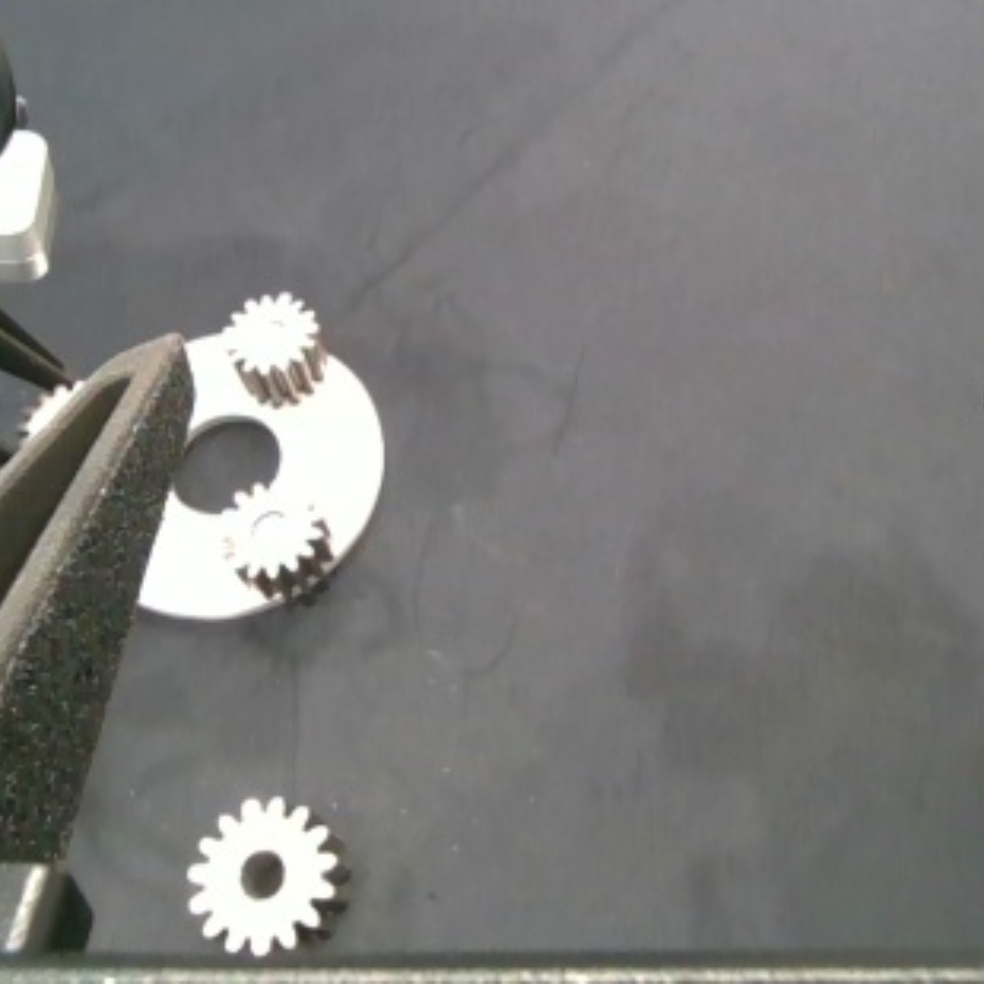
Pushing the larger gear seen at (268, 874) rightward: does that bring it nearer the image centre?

yes

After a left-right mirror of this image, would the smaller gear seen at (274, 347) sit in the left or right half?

right

